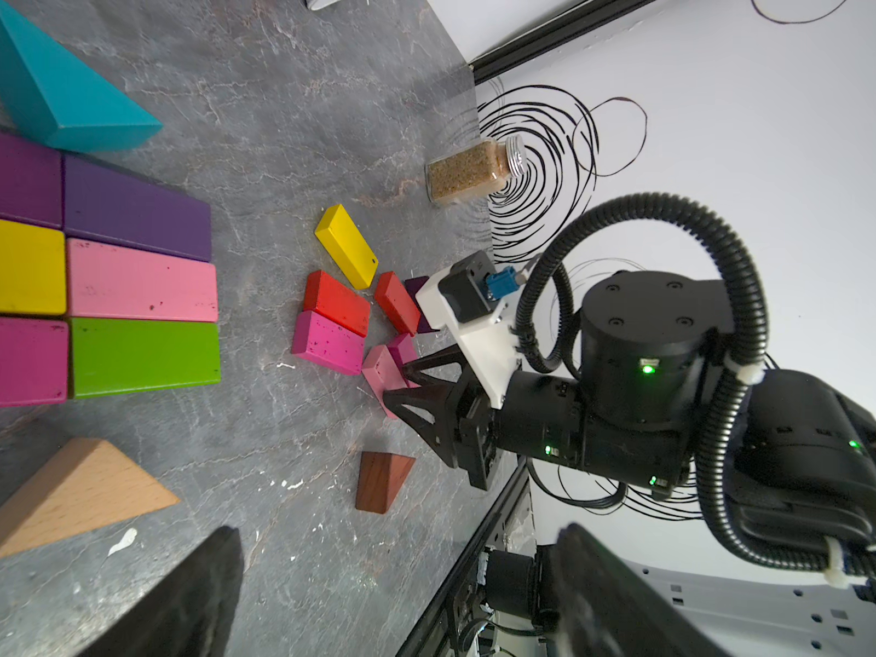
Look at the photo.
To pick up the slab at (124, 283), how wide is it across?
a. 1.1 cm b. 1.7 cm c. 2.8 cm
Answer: c.
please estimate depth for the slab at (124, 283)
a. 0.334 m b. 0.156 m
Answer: b.
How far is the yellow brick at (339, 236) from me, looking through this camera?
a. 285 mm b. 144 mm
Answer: a.
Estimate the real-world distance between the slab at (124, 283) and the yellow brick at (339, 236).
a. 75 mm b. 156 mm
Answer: b.
